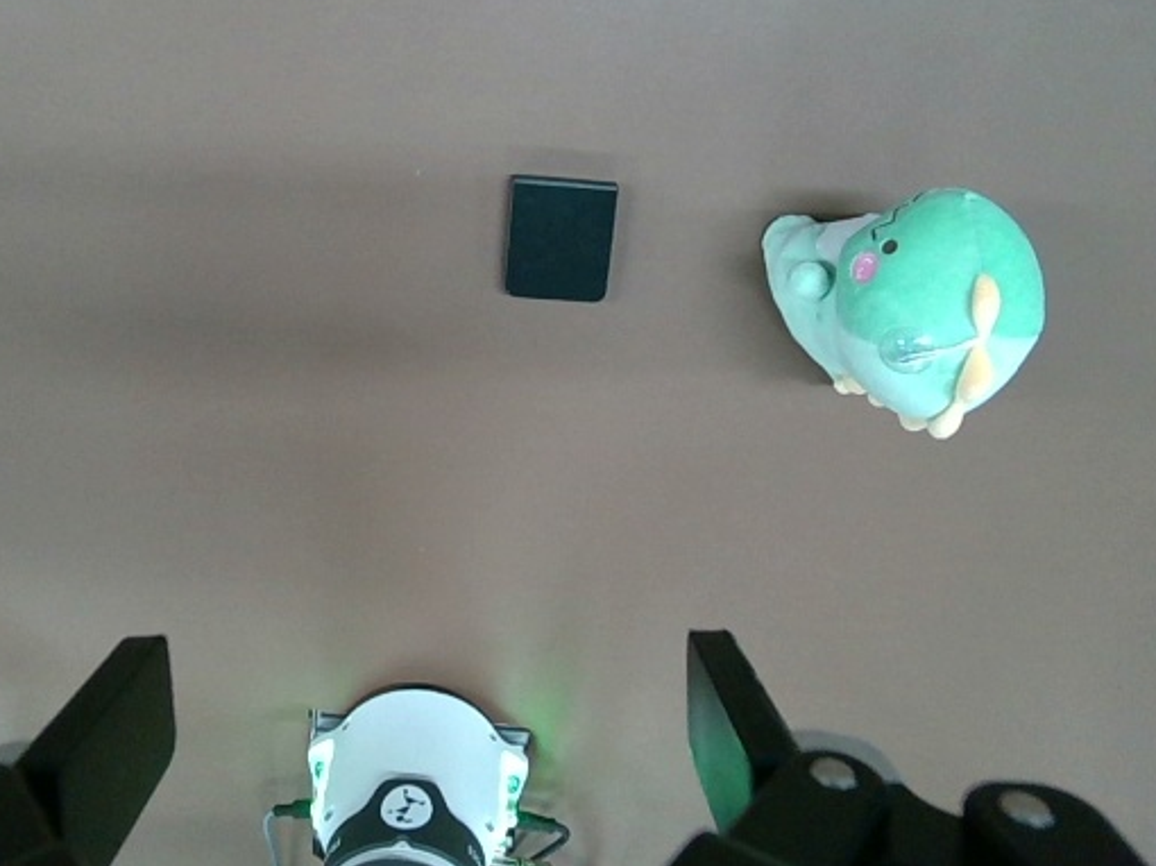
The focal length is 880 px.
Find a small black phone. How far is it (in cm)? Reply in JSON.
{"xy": [563, 239], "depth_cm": 60.4}
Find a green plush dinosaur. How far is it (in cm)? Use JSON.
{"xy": [912, 304], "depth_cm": 45.1}
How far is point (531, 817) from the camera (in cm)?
73.1
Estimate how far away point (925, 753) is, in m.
0.751
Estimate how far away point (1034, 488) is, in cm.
66.7
